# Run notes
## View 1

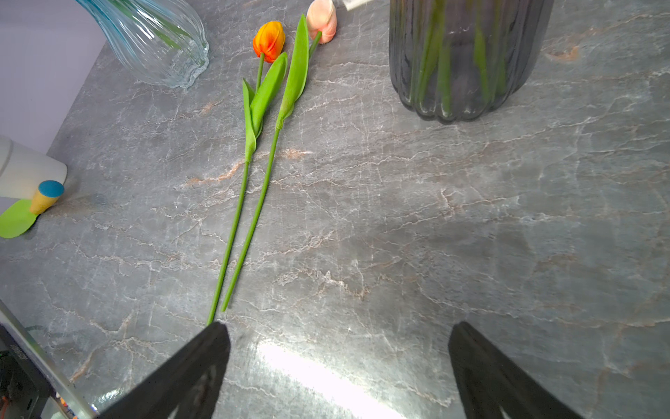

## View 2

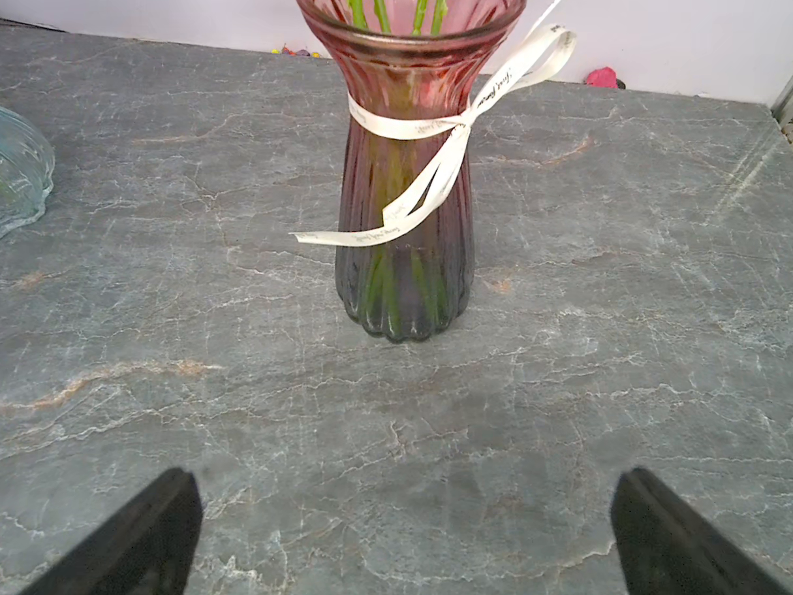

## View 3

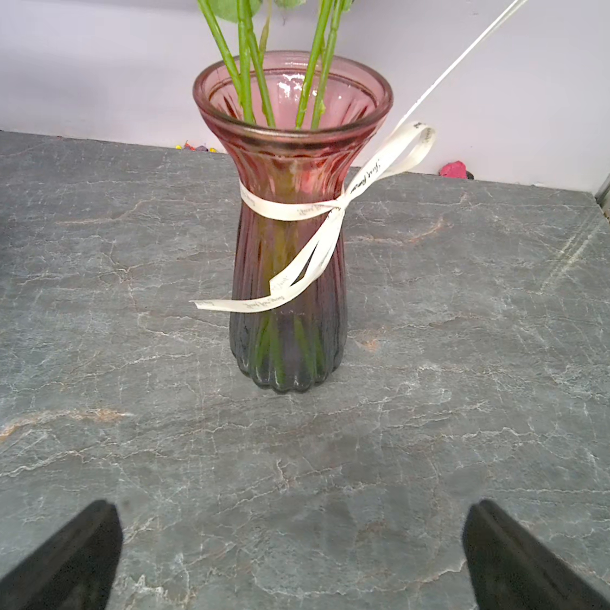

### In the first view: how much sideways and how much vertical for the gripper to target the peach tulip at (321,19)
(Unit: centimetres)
left by 1.9 centimeters, up by 14.1 centimeters

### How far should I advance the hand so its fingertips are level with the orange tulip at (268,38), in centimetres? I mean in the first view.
~26.1 centimeters

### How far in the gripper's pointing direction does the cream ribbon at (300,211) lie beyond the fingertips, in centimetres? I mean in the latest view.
~14.0 centimeters

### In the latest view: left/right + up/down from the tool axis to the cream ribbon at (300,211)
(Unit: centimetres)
right by 0.5 centimeters, up by 4.7 centimeters

